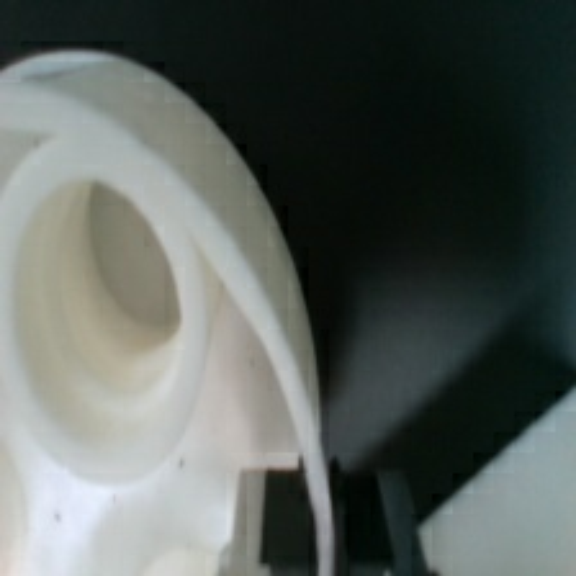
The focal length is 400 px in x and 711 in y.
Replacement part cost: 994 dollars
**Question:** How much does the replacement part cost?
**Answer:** The replacement part costs 994 dollars.

**Question:** How much distance lies between the spot at (129, 284) and the surface at (284, 248), point to point? Reply in plain English.
**Answer:** Approximately 0.046 m.

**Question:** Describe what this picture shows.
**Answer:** A blurry close-up shows a white, curved plastic piece with a round hollow ring inside it, against a dark background with a pale surface in the lower right corner.

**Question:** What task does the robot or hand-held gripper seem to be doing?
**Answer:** Possibly handling a white plastic part

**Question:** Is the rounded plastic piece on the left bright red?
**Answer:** No, it's white.

